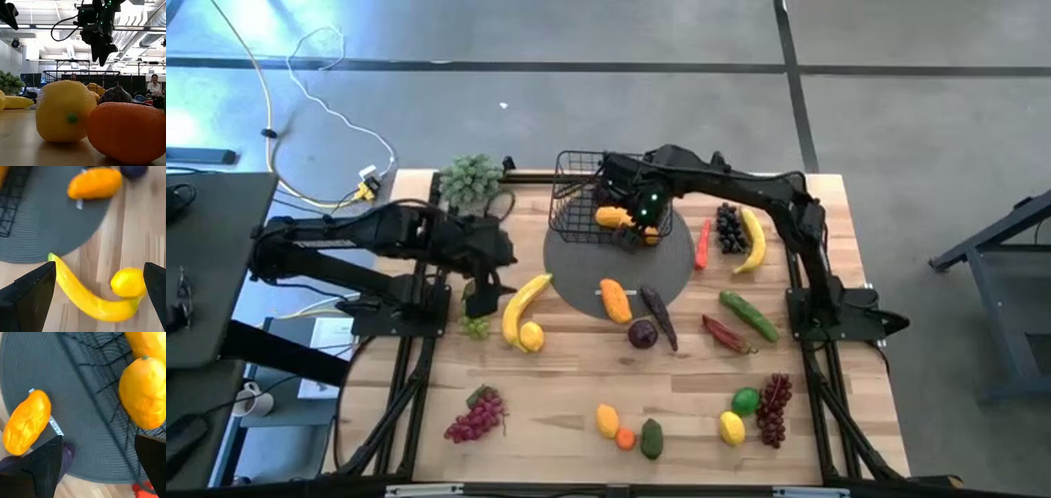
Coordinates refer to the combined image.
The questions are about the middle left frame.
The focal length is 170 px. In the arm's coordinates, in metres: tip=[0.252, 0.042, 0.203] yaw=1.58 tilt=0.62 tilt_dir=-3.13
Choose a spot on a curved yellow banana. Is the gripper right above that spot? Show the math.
Curved yellow banana: pixel (87, 298)
Where the gripper would land: (94, 282)
Error right in the image ≈ -0.014 m
Error up in the image ≈ -0.029 m
Image right, in the arm's axes = (cos(yaw), sin(yaw)) = (cos(1.58), sin(1.58)) = (-0.009, 1.000)
Image up, in the arm's axes = (-sin(yaw), cos(yaw)) = (-1.000, -0.009)
Move = error right · image right + error up · image up = -0.014 · (-0.009, 1.000) + (-0.029) · (-1.000, -0.009) = (0.029, -0.014) m
Goal = tip + move = (0.252, 0.042) + (0.029, -0.014) = (0.281, 0.028) m
Distance to move = √(0.029² + (-0.014)²) = 0.032 m
Lined up (within 0.02 m)? 0.032 ≥ 0.02, so no
